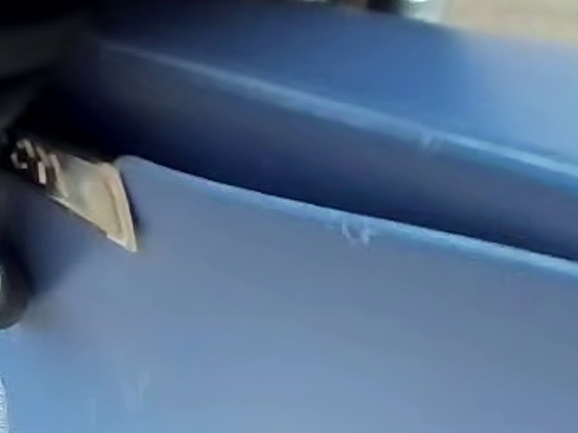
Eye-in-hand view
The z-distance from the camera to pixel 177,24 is 0.078 m.
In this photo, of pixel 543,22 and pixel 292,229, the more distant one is pixel 543,22.
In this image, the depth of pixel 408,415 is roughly 0.087 m.
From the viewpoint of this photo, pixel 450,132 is 0.078 m away.
